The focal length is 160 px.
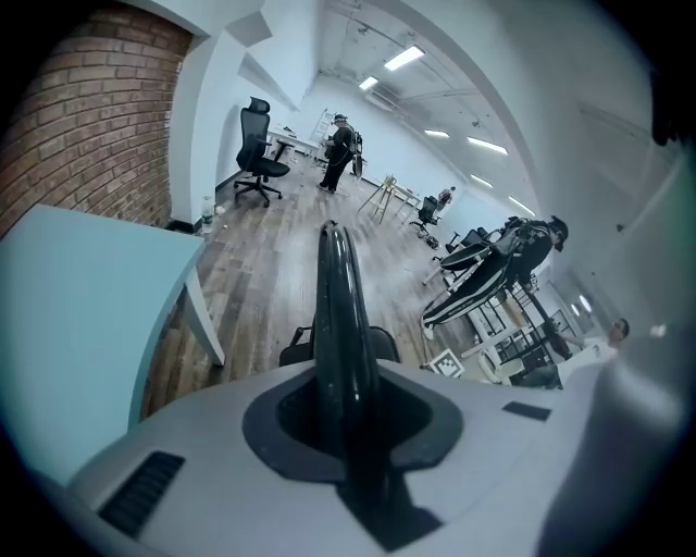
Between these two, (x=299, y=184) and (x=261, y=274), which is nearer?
(x=261, y=274)

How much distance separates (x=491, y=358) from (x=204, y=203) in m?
2.692

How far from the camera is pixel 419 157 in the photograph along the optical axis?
15.583 ft

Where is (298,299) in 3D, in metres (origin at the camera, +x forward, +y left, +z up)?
(1.183, 0.348, -0.154)

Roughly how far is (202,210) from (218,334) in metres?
1.015

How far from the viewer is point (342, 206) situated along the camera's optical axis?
295.8 centimetres

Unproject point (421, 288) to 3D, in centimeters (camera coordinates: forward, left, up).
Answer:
(217.1, -105.4, -13.9)

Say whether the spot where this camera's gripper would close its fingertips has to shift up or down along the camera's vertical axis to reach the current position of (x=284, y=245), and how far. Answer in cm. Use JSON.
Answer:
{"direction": "up", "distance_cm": 37.6}

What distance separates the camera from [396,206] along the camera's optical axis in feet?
18.128

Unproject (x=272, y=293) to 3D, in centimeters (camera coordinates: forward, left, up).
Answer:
(111.7, 52.2, -10.2)

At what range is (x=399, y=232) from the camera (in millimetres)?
3456

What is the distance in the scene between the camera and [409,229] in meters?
4.106

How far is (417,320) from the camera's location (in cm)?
165.5

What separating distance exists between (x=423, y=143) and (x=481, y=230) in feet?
13.193

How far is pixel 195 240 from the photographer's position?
253 mm

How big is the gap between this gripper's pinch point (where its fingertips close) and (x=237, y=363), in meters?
0.932

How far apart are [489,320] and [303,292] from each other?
268.3 centimetres

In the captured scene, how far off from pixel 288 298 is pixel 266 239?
677 mm

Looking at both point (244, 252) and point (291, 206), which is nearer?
point (244, 252)

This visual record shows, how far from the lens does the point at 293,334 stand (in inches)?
38.87

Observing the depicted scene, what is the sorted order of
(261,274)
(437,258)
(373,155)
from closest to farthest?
(261,274) < (437,258) < (373,155)

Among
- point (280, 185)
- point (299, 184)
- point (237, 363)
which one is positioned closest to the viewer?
point (237, 363)

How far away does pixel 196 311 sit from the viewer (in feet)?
1.149

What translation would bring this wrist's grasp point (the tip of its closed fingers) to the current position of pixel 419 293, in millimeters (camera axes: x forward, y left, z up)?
(1954, -963, -136)

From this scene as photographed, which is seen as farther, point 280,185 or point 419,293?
point 280,185

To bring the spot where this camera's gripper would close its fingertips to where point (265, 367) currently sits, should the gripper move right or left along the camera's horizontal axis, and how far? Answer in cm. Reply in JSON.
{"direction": "left", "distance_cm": 44.2}

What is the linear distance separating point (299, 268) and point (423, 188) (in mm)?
6182
